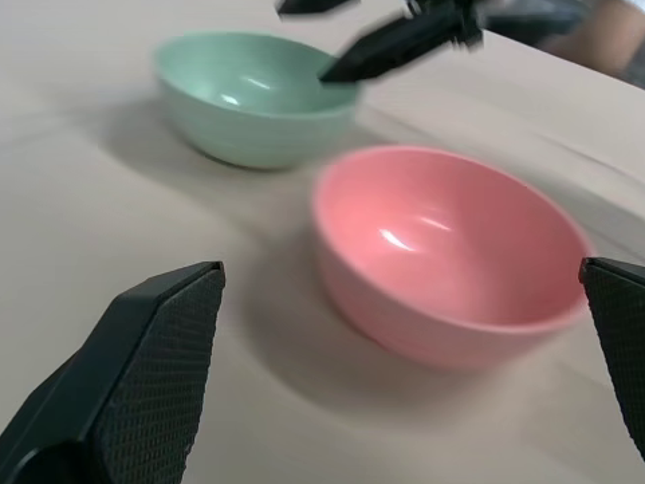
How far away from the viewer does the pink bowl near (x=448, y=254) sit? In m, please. I'd estimate 0.297 m.
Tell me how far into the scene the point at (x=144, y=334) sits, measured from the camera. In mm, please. About 71 mm.
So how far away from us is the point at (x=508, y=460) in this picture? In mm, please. The depth is 218 mm.
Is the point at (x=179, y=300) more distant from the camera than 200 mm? no
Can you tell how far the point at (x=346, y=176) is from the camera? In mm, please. About 273 mm.
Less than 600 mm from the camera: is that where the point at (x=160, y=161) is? yes
